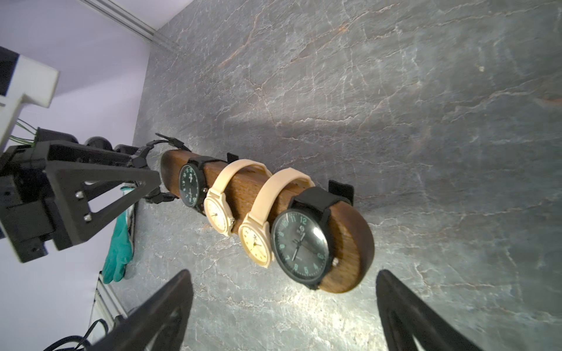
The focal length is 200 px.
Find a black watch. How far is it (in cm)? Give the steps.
Position in the image: (301, 234)
Edges: (272, 225), (333, 243)
Span in the image = sqrt((333 - 272)^2 + (243 - 225)^2) = 64 px
True span ≈ 3.8 cm
Distance from the camera = focal length * true span / span in the image = 200 * 3.8 / 64 = 11.9 cm
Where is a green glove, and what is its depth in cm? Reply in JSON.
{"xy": [120, 255], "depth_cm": 46.2}
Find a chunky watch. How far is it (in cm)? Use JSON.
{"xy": [217, 208], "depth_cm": 15.7}
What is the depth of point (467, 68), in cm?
14.8
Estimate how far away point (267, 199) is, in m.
0.13
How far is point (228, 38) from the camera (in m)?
0.35
